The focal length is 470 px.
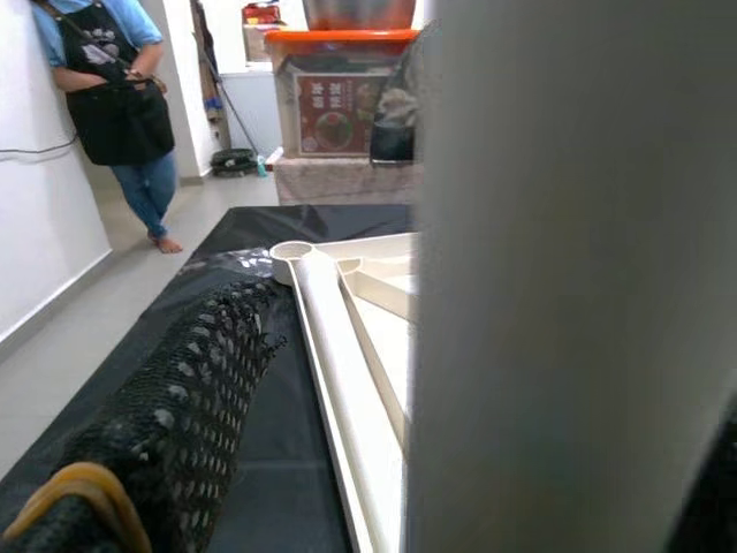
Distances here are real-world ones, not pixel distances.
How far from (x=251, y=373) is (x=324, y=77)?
1063mm

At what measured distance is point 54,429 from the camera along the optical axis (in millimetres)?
357

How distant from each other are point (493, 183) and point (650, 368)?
0.074ft

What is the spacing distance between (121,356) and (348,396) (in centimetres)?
24.6

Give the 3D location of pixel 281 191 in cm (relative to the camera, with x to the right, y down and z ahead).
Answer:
(-21.9, -18.5, 112.4)

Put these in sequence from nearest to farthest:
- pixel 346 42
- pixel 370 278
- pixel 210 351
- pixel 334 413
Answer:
pixel 210 351, pixel 334 413, pixel 370 278, pixel 346 42

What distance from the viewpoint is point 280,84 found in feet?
3.554

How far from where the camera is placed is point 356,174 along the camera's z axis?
3.625 ft

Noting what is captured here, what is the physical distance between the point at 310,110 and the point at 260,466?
913 millimetres

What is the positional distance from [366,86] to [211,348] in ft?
3.493

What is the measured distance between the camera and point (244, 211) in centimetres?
80.6

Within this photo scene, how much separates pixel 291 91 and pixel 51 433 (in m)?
0.899

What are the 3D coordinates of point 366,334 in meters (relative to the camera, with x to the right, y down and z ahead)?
(-0.005, 0.056, 0.396)

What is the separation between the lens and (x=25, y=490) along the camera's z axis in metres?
0.309

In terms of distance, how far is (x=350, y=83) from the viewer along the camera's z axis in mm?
1048

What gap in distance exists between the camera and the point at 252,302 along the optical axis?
90mm

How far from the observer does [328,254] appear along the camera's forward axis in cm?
53.7

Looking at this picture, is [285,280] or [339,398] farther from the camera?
[285,280]

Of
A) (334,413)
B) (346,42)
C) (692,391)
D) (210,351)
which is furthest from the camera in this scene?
(346,42)

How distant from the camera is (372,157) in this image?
43.08 inches

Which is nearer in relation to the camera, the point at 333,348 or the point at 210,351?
the point at 210,351

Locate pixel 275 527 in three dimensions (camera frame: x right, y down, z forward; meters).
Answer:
(-0.059, 0.157, 0.281)

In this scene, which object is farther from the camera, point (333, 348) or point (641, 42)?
point (333, 348)
